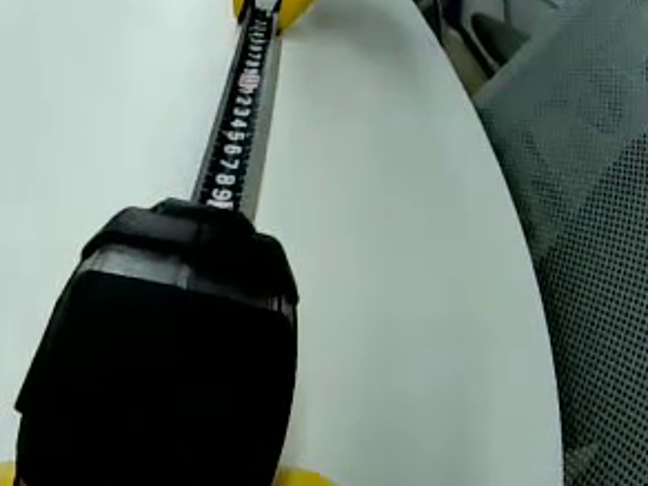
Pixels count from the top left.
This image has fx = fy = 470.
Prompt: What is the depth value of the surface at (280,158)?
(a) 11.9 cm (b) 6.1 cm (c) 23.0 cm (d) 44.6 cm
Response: c

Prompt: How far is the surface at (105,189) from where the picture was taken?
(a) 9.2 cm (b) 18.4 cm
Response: b

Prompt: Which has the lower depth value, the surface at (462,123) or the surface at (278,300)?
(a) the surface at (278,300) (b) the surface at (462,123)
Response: a

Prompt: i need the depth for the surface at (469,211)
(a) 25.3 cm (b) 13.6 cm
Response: a

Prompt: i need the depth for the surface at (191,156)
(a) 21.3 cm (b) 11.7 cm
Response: a

